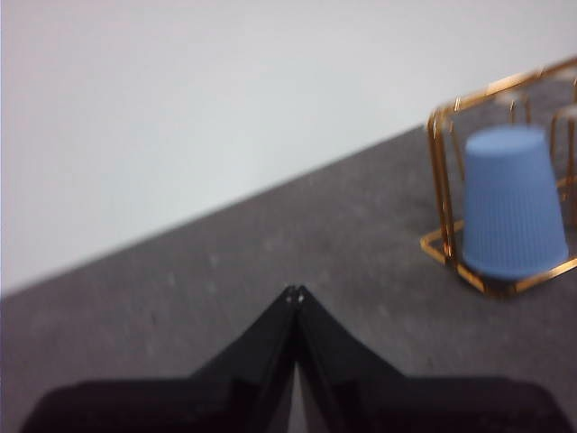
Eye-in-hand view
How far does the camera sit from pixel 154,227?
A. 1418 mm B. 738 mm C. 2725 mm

B.

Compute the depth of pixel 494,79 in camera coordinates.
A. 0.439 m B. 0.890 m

B.

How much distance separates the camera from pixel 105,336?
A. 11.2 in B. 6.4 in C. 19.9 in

C.

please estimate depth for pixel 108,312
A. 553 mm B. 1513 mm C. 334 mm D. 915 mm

A.

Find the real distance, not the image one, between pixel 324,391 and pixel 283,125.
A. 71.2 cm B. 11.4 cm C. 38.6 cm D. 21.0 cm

A.

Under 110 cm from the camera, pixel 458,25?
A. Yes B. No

A.

